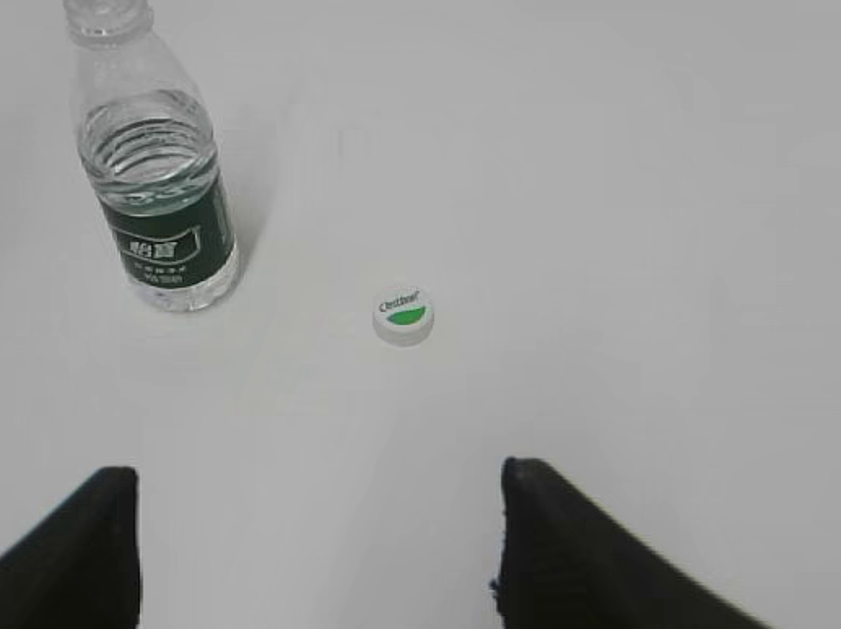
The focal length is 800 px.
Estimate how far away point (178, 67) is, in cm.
33.7
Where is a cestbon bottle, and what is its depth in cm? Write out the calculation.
Pixel: (148, 171)
Endpoints: (83, 165), (214, 138)
Size in pixels = √((214 − 83)² + (165 − 138)²) = 134 px
Real size ≈ 5.7 cm
Distance from the camera = focal length × real size ÷ size in pixels = 800 × 5.7 ÷ 134 = 34.0 cm
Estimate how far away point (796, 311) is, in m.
0.410
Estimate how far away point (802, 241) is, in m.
0.434
